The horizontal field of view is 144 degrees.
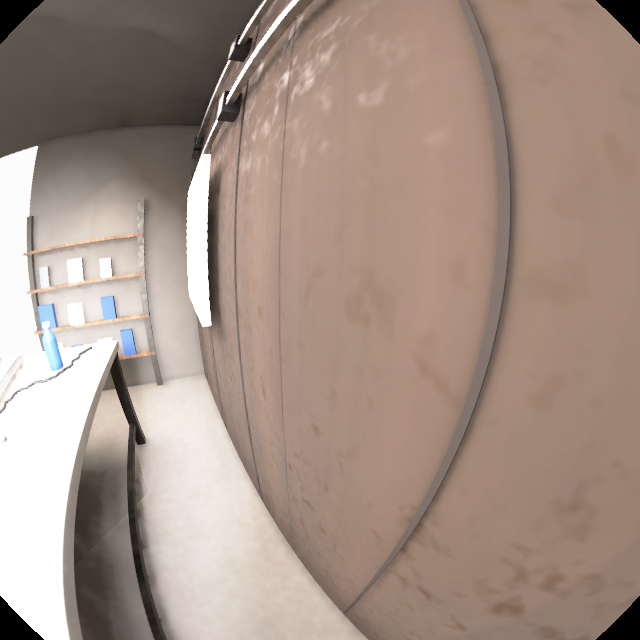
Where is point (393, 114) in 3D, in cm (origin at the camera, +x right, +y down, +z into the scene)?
(8.0, -22.3, 20.5)

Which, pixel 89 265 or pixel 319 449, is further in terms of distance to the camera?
pixel 89 265

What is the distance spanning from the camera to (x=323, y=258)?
0.357 meters

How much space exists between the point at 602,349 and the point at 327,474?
478 mm

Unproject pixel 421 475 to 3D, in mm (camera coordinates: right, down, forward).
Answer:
(118, 181, 242)

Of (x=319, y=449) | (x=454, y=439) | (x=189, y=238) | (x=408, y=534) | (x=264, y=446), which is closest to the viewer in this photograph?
(x=454, y=439)

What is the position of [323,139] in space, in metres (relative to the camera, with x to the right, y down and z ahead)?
(0.005, -0.269, 0.313)

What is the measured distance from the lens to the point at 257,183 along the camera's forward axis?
1.802 ft

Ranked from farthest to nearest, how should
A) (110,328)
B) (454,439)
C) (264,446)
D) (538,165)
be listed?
(110,328) → (264,446) → (454,439) → (538,165)

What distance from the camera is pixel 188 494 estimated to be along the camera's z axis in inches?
42.78

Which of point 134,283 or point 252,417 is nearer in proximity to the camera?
point 252,417

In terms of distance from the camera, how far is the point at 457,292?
194 millimetres

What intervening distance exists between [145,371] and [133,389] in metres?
0.233

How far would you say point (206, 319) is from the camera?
1066 mm

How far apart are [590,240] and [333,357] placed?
0.335 metres

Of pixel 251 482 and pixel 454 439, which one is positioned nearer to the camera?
pixel 454 439

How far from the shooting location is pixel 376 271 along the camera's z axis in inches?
10.78

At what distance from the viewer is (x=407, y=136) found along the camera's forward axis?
0.658ft

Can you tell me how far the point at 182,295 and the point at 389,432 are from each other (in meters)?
2.378

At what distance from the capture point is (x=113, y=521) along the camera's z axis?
73.4cm

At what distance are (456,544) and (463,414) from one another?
0.623ft

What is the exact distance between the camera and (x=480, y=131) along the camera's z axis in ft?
0.455

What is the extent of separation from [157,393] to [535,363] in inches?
103.56
